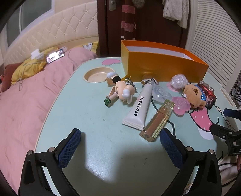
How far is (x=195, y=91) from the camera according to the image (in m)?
0.125

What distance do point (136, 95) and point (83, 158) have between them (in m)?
0.129

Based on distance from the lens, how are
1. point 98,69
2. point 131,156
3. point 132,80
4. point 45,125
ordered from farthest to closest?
point 98,69
point 132,80
point 45,125
point 131,156

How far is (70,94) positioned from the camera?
0.167m

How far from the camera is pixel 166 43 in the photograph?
62.7 cm

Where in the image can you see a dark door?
[150, 21]

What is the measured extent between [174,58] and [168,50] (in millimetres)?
136

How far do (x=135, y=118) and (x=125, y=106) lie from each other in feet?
0.108

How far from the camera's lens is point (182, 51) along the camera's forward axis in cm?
23.6

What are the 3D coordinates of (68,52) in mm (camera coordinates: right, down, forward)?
(-405, -382, 562)

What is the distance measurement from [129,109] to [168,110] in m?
0.057

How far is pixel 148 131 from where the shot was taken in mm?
98

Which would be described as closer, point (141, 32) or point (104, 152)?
point (104, 152)

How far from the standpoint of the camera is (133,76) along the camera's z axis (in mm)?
176

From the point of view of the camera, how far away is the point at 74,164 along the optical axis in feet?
0.266

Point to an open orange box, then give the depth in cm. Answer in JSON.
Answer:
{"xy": [164, 68], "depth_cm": 16.3}

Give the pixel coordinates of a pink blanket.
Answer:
(28, 96)

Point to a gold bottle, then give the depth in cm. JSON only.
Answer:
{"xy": [158, 120], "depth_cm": 10.7}

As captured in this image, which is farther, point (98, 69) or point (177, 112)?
point (98, 69)

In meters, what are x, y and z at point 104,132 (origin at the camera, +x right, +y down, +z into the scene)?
(-0.020, 0.039, 0.113)

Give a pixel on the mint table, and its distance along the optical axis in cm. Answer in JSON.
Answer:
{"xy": [93, 120], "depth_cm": 12.5}

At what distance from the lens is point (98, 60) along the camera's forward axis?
0.918 feet

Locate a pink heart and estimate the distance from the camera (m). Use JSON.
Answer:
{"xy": [180, 104], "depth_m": 0.125}
